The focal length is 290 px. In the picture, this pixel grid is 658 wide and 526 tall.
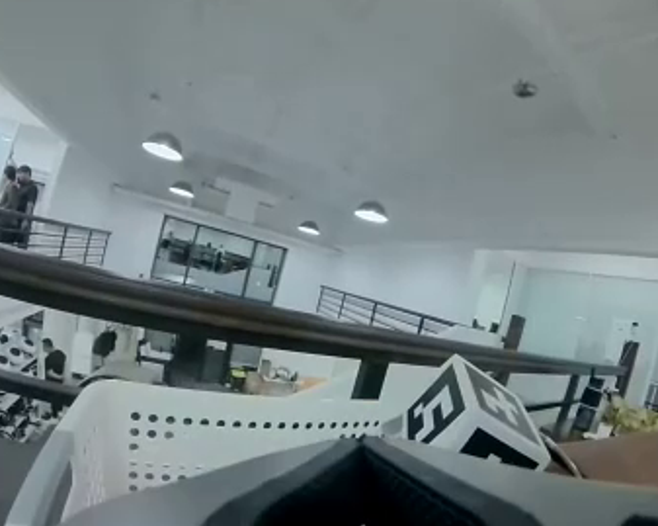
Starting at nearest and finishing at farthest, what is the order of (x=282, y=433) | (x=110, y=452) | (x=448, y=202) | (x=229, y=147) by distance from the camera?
(x=110, y=452) < (x=282, y=433) < (x=448, y=202) < (x=229, y=147)

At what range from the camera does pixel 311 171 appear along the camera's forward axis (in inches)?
205.39

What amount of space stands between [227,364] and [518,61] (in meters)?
8.23

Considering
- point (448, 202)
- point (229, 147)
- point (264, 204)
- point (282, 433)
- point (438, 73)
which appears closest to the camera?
point (282, 433)

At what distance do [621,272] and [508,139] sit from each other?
8.584ft

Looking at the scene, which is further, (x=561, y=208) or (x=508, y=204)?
(x=508, y=204)

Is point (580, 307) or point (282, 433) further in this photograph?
point (580, 307)

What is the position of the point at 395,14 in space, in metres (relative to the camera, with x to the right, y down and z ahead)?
(0.533, -2.156, 2.117)

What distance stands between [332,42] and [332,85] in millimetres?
592

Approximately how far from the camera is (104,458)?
0.20 metres

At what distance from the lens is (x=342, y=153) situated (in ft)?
14.57

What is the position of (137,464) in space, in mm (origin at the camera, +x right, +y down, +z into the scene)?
(-185, 185, 217)

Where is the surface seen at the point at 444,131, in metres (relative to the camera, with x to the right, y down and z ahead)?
(1.406, -1.652, 3.374)

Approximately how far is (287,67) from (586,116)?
3228 millimetres

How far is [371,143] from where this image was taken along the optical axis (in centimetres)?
403.5

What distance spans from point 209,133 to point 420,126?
335.3cm

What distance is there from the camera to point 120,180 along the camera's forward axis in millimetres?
6078

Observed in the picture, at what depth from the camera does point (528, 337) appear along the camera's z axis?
4.17 metres

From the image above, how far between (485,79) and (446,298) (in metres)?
3.10

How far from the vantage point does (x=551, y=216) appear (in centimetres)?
282.4

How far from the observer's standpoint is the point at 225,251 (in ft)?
21.09

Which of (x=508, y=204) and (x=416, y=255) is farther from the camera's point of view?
(x=416, y=255)

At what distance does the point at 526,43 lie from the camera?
74.77 inches
